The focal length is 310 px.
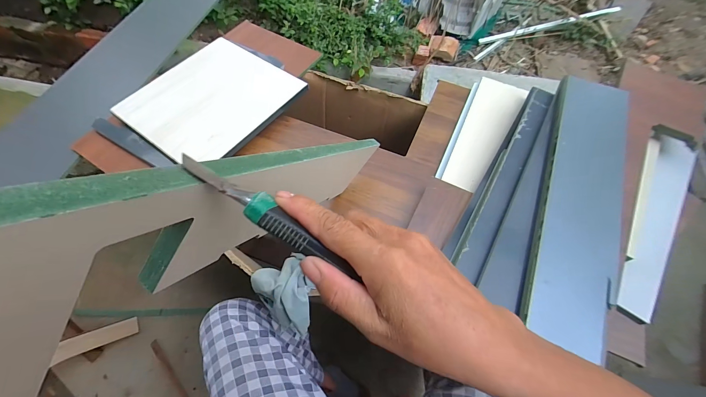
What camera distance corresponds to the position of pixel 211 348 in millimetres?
539

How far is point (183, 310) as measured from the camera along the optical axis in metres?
1.00

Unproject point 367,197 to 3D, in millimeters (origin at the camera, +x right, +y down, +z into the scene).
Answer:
(26, -2, 568)

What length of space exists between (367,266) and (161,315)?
3.552 ft

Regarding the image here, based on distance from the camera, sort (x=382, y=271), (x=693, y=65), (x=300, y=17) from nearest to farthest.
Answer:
(x=382, y=271) → (x=300, y=17) → (x=693, y=65)

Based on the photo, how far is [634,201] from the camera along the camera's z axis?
1.552 feet

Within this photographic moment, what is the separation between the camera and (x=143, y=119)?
24.58 inches

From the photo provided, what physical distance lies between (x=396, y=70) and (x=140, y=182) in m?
1.64

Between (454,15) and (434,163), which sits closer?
(434,163)

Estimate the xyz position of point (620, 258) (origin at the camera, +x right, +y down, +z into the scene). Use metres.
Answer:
(0.355, 0.080, 0.406)

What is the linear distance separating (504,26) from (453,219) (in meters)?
1.92

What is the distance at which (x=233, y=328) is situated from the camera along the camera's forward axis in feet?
1.82

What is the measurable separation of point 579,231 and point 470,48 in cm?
158.1

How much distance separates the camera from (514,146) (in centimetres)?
53.2

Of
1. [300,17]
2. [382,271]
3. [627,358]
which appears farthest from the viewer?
[300,17]

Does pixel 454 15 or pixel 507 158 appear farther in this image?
pixel 454 15

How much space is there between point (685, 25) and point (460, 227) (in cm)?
253.7

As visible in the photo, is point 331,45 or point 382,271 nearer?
point 382,271

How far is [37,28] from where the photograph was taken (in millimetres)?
1653

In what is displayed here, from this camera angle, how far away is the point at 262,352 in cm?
53.7

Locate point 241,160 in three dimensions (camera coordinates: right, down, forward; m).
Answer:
(-0.077, -0.026, 0.210)

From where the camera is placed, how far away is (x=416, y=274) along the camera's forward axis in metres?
0.16

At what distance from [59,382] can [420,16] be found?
217.2 cm
